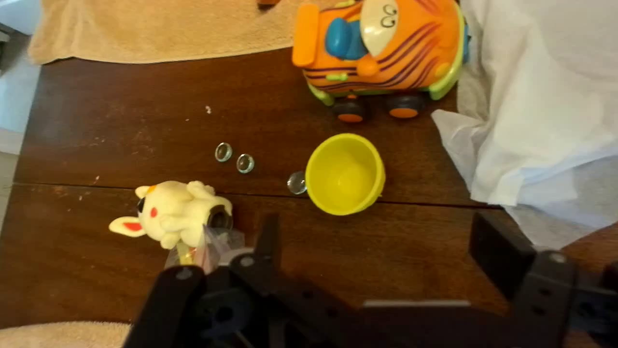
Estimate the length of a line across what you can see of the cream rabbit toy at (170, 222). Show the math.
Actual size ≈ 6.3 cm
Opposite edges: (170, 181), (170, 248)
Size in pixels = 248 - 181 = 67 px
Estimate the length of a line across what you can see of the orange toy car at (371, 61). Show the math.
Actual size ≈ 12.0 cm
Opposite edges: (292, 61), (463, 61)
Size in pixels = 463 - 292 = 171 px
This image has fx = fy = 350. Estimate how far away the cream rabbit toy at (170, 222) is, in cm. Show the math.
Distance = focal length · actual size / size in pixels = 350 · 6.3 / 67 = 32.9 cm
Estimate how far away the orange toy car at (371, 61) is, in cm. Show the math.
Distance = focal length · actual size / size in pixels = 350 · 12.0 / 171 = 24.6 cm
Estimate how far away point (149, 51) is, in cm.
45.4
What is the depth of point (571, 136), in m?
0.19
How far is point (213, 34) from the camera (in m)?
0.40
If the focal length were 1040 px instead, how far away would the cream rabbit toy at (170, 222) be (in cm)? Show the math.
Distance = focal length · actual size / size in pixels = 1040 · 6.3 / 67 = 97.8 cm
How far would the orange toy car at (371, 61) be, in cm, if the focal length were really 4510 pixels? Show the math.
Distance = focal length · actual size / size in pixels = 4510 · 12.0 / 171 = 316.5 cm
